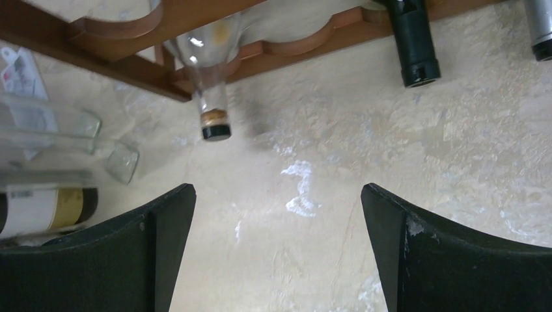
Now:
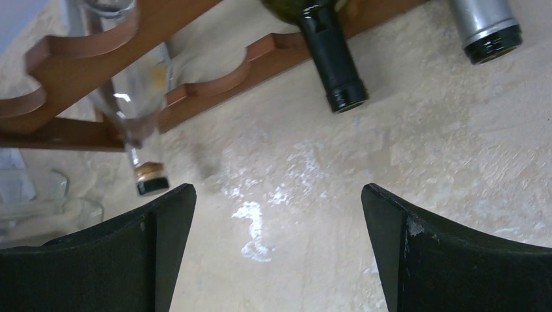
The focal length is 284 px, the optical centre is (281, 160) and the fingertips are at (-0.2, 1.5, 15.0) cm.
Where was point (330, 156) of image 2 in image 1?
[387, 127]
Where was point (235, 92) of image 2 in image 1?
[304, 57]
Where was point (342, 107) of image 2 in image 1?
[416, 82]
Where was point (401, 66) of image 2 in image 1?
[466, 56]
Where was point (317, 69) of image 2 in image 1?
[397, 46]
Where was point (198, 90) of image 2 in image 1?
[272, 48]
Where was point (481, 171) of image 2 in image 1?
[522, 154]
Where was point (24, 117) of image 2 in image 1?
[124, 43]
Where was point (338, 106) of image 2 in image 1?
[414, 80]
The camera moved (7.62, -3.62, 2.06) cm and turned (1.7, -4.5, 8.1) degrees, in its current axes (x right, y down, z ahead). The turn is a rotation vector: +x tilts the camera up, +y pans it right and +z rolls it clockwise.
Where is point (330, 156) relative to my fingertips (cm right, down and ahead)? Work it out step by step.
Same point in image 1: (387, 127)
Lens distortion: small
Without the rotation = (387, 127) rotated by (-1.7, 4.5, -8.1) degrees = (407, 118)
Disparity in x = 407 - 330 = 77 px
Pixels from centre = 407 - 281 = 126 px
Depth = (focal length × move right - pixels from centre × move ahead) / disparity = (284 × 7.62 - 126 × 2.06) / 77 = (2164.08 - 259.56) / 77 = 1904.52 / 77 = 24.7 cm
Right of the camera = (x - centre x) × depth / focal length = (330 - 281) × 24.7 / 284 = 4.3 cm
Down from the camera = (y - centre y) × depth / focal length = (156 - 160) × 24.7 / 284 = -0.3 cm
Offset = (right, down, depth) - fingertips = (4.3, -0.3, 24.7) - (-0.2, 1.5, 15.0) = (4.5, -1.8, 9.7) cm
Between the fingers? no
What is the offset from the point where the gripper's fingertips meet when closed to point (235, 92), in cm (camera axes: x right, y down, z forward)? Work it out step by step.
Same point in image 1: (304, 57)
Lens distortion: small
Without the rotation = (304, 57) rotated by (-1.7, 4.5, -8.1) degrees = (312, 62)
Disparity in x = 312 - 235 = 77 px
Pixels from centre = 312 - 281 = 31 px
Depth = (focal length × move right - pixels from centre × move ahead) / disparity = (284 × 7.62 - 31 × 2.06) / 77 = (2164.08 - 63.86) / 77 = 2100.22 / 77 = 27.3 cm
Right of the camera = (x - centre x) × depth / focal length = (235 - 281) × 27.3 / 284 = -4.4 cm
Down from the camera = (y - centre y) × depth / focal length = (92 - 160) × 27.3 / 284 = -6.5 cm
Offset = (right, down, depth) - fingertips = (-4.4, -6.5, 27.3) - (-0.2, 1.5, 15.0) = (-4.2, -8.0, 12.3) cm
Between the fingers? no
